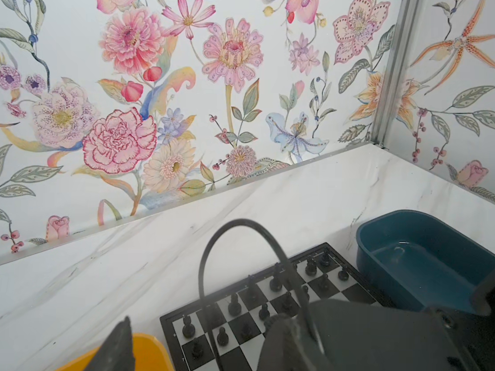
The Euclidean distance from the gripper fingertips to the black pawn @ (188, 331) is 36 cm.
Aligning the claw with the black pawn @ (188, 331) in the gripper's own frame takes 3 cm left and 29 cm down.
